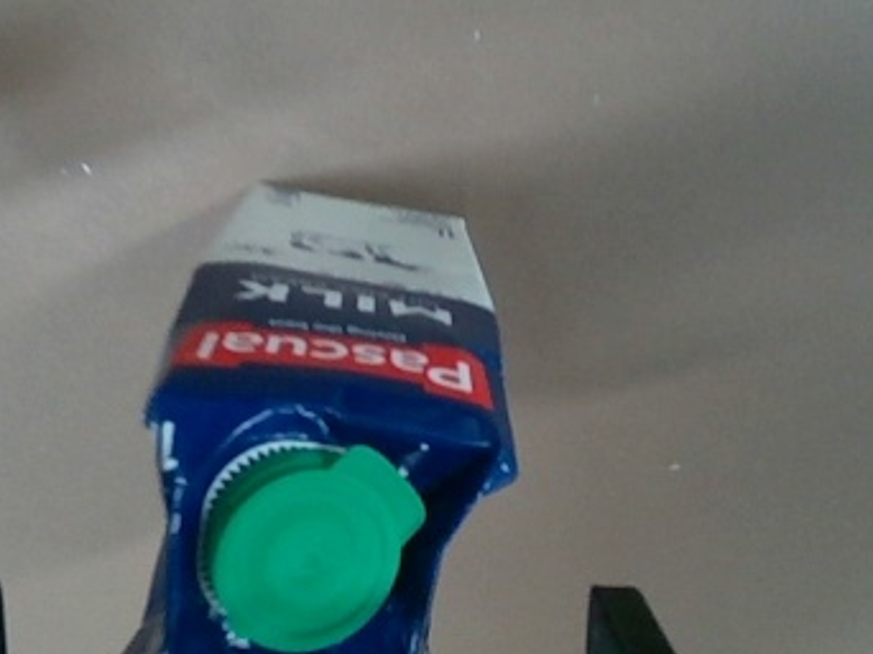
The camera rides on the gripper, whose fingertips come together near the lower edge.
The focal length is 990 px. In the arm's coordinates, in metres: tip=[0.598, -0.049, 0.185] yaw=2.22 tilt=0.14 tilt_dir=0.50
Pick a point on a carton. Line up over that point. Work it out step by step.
Carton: pixel (312, 530)
Where the gripper would land: (295, 645)
Error right in the image: about 0.005 m
Error up in the image: about 0.024 m
Image right, in the arm's axes = (cos(yaw), sin(yaw)) = (cos(2.22), sin(2.22)) = (-0.605, 0.797)
Image up, in the arm's axes = (-sin(yaw), cos(yaw)) = (-0.797, -0.605)
Move = error right * image right + error up * image up = 0.005 * (-0.605, 0.797) + 0.024 * (-0.797, -0.605) = (-0.022, -0.011) m
Target = tip + move = (0.598, -0.049) + (-0.022, -0.011) = (0.576, -0.060) m
Distance to move = sqrt((-0.022)^2 + (-0.011)^2) = 0.025 m
Already lined up (within 0.02 m)? 0.025 >= 0.02, so no
